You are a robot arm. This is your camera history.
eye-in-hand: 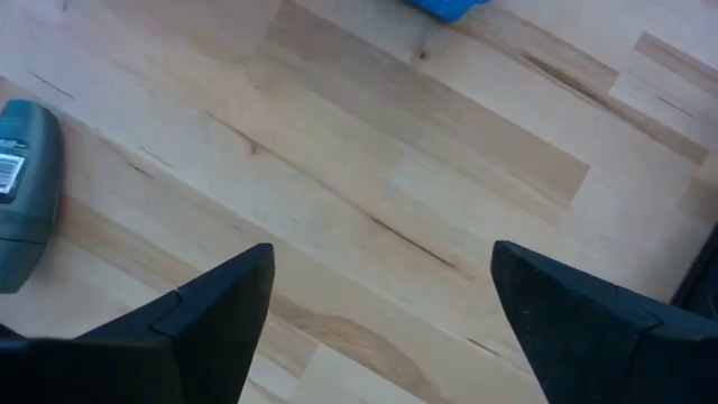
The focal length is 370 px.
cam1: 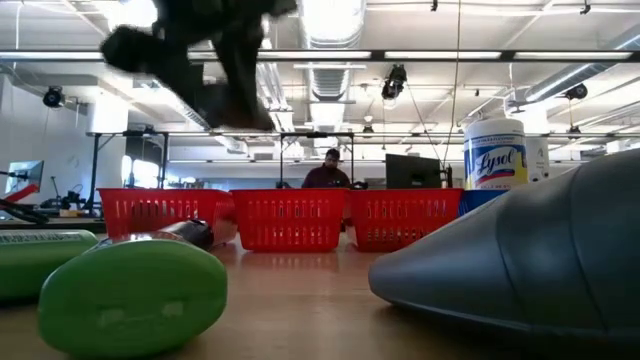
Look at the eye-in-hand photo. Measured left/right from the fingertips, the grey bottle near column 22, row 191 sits 0.20 m left.
